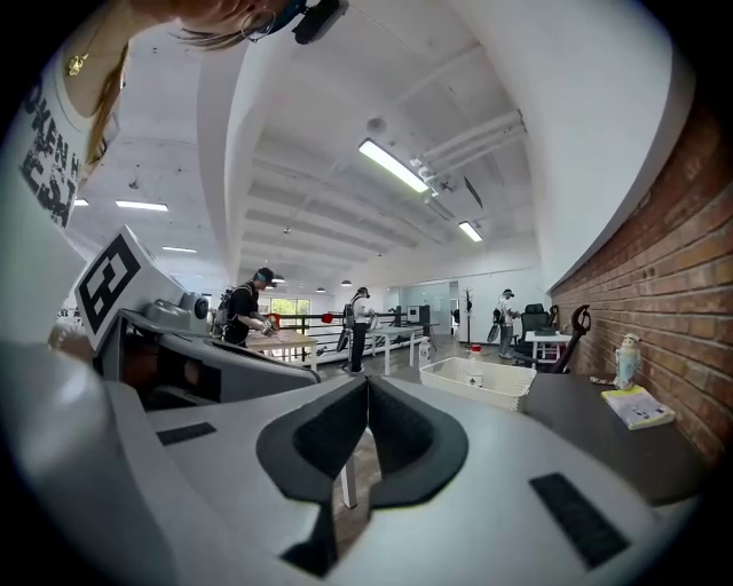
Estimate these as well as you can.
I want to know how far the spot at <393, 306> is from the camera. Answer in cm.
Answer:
It's 610.3cm away.
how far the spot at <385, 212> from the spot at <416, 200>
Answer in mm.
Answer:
About 773mm apart.
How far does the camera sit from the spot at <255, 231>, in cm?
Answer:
Roughly 485.2cm from the viewpoint.
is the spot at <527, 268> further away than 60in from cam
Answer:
yep
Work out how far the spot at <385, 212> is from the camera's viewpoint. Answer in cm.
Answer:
390.4cm from the camera.
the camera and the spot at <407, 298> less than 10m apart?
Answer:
yep
